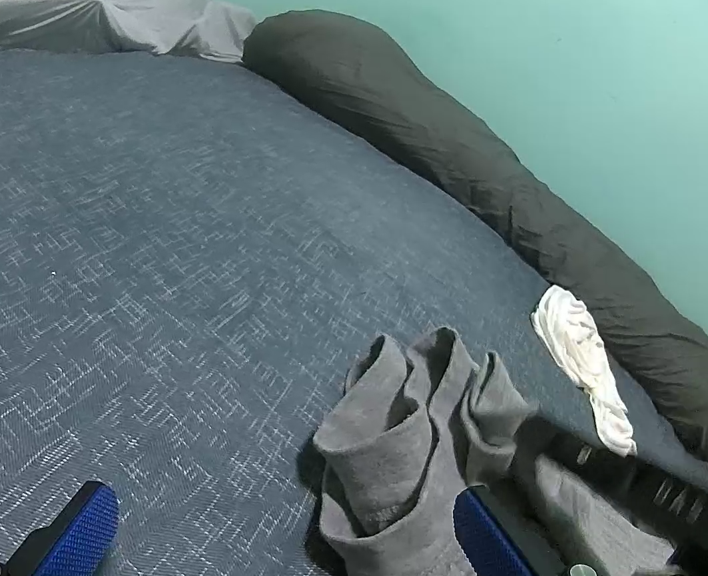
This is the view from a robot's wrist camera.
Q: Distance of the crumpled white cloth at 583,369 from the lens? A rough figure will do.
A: 587mm
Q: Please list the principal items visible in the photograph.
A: Grey cloth, white cloth, long dark bolster, pale sheet, gripper fingers
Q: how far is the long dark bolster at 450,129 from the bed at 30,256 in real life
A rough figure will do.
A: 844mm
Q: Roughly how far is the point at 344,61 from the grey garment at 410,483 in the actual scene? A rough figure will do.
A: 880mm
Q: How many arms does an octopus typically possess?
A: An octopus typically possesses eight arms.
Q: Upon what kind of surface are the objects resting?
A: They are resting on a dark blue-grey fabric surface with a pattern of fine light lines, which resembles a mattress.
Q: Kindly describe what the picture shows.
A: The picture shows a gripper near a crumpled grey cloth, with a twisted white cloth and a long dark bolster lying beyond it beside a turquoise wall.
